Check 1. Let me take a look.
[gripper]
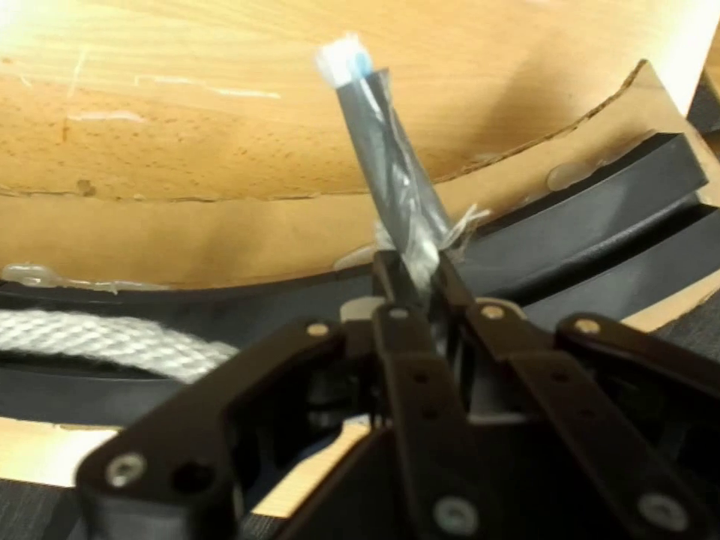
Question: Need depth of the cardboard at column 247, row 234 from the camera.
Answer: 10.2 inches

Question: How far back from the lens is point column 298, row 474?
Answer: 4.5 inches

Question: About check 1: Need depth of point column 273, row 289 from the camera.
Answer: 9.9 inches

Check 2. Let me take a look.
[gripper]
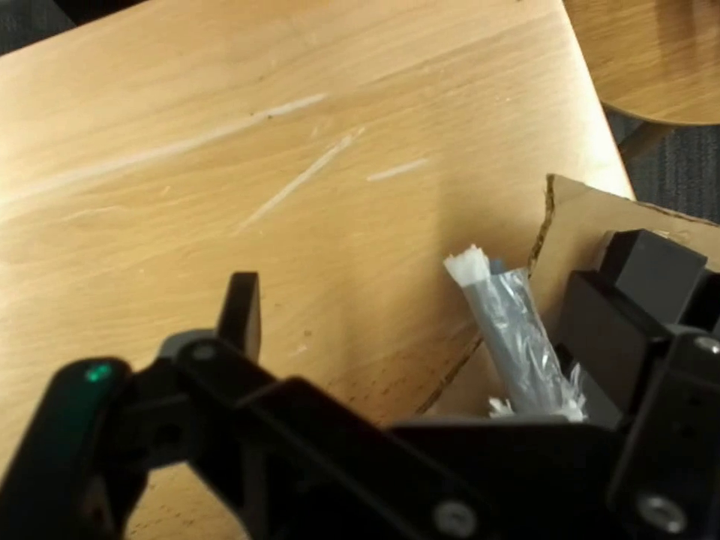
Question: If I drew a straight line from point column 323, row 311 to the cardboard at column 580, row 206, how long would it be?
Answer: 4.8 inches

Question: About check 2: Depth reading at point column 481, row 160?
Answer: 10.7 inches

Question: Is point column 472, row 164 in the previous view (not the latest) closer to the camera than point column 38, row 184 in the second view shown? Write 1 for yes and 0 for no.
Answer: 0

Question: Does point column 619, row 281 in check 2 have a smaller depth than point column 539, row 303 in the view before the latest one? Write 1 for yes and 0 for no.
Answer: 1

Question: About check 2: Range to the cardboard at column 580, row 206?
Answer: 8.6 inches

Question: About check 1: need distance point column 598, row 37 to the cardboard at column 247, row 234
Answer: 8.3 inches

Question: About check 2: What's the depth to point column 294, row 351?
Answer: 10.5 inches

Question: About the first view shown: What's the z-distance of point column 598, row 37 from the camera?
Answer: 11.8 inches

